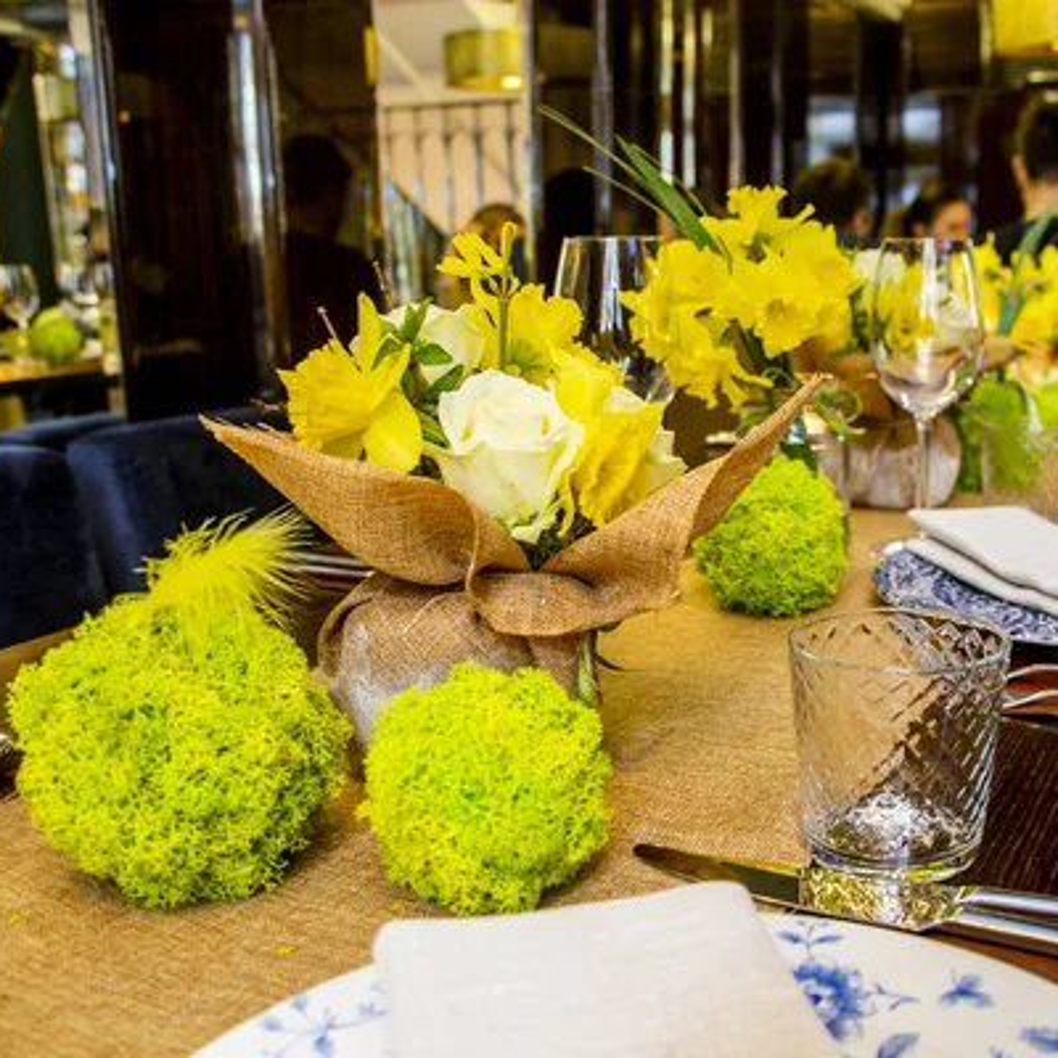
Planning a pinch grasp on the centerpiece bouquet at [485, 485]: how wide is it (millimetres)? 214
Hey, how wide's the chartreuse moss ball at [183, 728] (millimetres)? 128
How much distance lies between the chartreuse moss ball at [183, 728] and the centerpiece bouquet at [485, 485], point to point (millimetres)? 163
